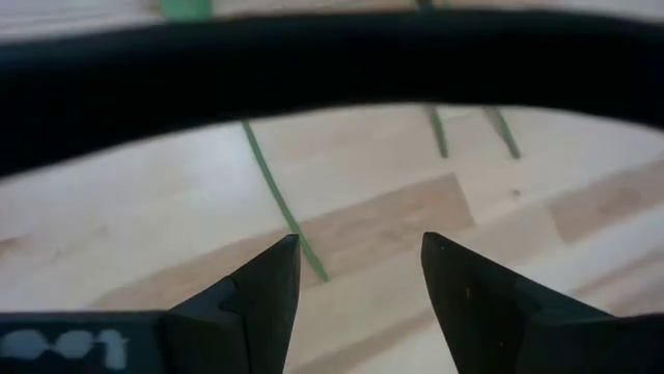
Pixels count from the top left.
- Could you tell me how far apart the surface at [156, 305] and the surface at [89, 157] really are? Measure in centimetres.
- Straight line: 10.6 centimetres.
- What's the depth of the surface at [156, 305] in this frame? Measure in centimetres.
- Roughly 21.0 centimetres.
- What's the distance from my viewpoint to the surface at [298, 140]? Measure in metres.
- Its depth is about 0.256 metres.
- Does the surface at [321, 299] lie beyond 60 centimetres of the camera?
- No.
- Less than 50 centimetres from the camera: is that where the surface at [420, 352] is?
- Yes.
